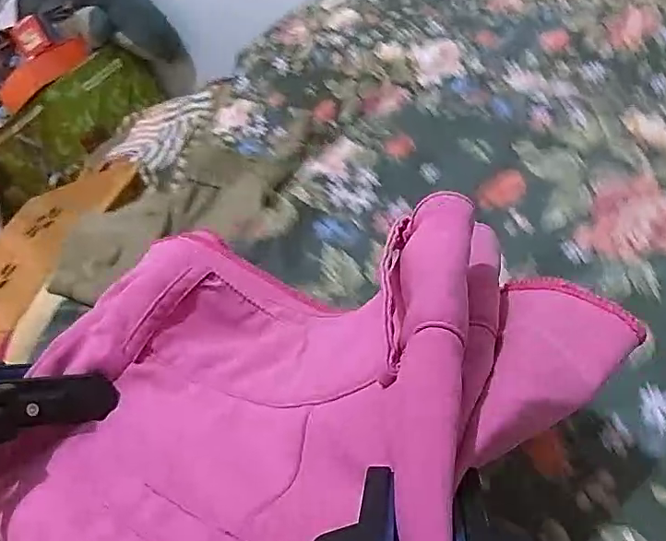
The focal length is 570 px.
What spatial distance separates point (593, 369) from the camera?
119 millimetres

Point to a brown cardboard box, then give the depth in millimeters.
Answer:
(33, 254), 765 millimeters

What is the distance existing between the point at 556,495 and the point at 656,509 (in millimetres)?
35

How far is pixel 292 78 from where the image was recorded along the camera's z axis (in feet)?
2.164

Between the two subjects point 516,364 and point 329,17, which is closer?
point 516,364

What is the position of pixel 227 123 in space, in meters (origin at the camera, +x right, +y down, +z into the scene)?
(-0.130, -0.179, 0.668)

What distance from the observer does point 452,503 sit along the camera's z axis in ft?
0.334

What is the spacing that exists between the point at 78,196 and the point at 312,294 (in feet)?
2.341

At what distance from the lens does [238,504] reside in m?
0.149

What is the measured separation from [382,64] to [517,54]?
0.145m

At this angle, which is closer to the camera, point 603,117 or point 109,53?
point 603,117

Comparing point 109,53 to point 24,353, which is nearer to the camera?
point 24,353

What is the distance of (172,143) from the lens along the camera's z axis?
0.997 m

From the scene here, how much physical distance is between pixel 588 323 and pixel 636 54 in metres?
0.371

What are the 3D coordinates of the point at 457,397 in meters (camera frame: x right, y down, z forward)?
(0.026, 0.026, 0.114)

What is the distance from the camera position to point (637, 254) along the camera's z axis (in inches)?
9.27

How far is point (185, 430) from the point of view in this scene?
0.181 meters

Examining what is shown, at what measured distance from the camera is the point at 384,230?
0.324m
